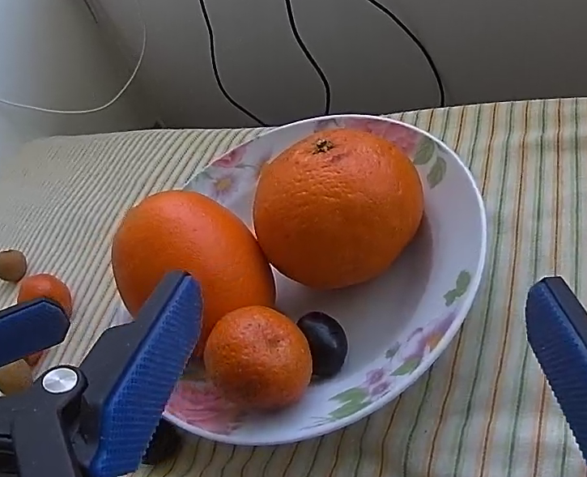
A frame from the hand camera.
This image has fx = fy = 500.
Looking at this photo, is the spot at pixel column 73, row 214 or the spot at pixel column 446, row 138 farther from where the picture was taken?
The spot at pixel column 73, row 214 lies farther out.
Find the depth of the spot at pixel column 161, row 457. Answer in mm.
Around 204 mm.
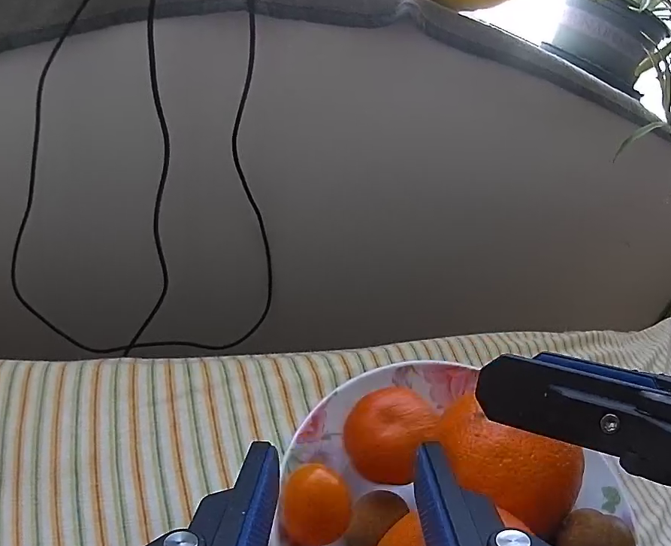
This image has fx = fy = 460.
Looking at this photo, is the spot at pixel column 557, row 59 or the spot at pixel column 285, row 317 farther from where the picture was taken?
The spot at pixel column 285, row 317 lies farther out.
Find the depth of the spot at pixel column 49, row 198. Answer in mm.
Around 286 mm.
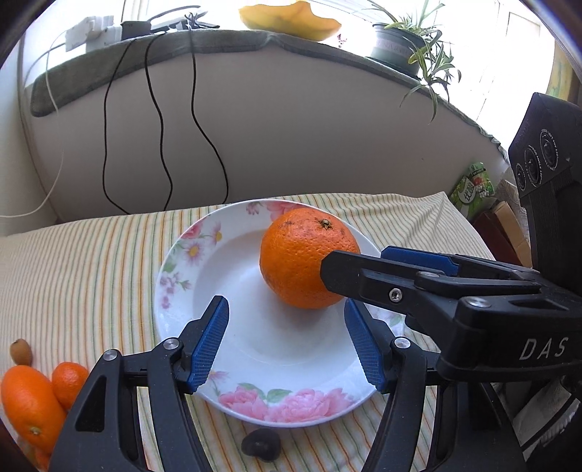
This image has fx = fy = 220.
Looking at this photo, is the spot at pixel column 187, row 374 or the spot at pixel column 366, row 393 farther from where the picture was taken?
The spot at pixel column 366, row 393 lies farther out.
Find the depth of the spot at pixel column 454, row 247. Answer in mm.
Around 262 mm.
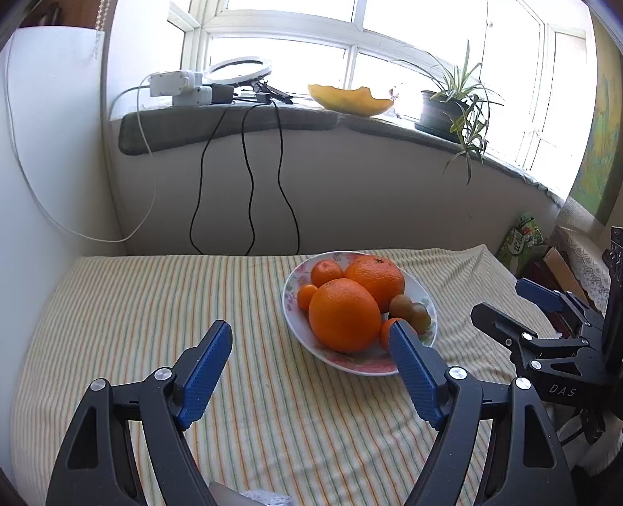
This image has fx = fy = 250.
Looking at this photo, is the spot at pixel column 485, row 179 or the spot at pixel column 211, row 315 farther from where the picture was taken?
The spot at pixel column 485, row 179 lies farther out.
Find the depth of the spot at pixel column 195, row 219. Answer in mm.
Around 442 mm.
